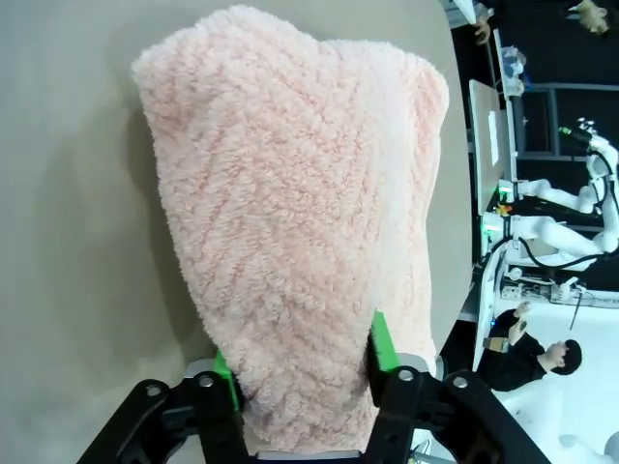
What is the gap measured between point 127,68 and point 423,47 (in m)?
0.420

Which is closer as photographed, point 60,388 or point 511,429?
point 511,429

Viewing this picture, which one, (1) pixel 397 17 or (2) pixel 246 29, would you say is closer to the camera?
(2) pixel 246 29

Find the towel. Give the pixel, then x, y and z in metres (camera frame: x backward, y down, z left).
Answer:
(300, 242), at (-0.116, 0.002, 0.003)

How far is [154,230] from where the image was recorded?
5.46 inches

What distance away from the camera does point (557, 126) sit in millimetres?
3166

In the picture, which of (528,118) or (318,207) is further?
(528,118)

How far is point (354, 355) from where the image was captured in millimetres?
122

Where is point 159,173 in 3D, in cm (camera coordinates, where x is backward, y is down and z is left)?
(-11.0, -2.1, 5.0)

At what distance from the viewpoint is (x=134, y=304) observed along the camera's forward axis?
132 millimetres

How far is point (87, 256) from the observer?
0.376 feet

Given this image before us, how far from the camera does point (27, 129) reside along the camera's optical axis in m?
0.090

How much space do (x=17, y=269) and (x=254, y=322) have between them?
88 mm

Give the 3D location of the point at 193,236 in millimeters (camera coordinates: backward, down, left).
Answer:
(-111, 0, 38)

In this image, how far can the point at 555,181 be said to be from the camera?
3.418 meters

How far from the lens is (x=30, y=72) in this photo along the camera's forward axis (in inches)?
3.40

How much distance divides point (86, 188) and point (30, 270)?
1.47 inches

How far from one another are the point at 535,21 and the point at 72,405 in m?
4.441
